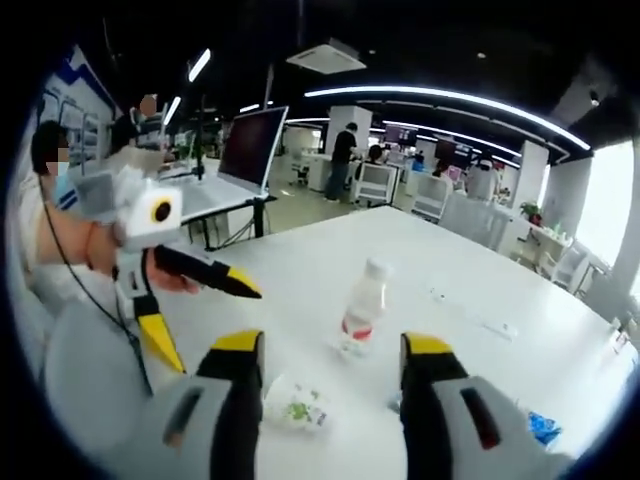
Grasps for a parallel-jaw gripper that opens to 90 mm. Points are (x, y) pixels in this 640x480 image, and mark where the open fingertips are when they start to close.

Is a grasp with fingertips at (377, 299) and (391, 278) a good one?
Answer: Yes

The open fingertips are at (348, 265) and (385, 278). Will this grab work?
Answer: No

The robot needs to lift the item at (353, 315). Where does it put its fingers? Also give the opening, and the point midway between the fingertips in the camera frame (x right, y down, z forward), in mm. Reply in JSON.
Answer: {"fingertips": [[350, 278], [394, 294]], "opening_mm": 56, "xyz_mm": [49, 50, 235]}

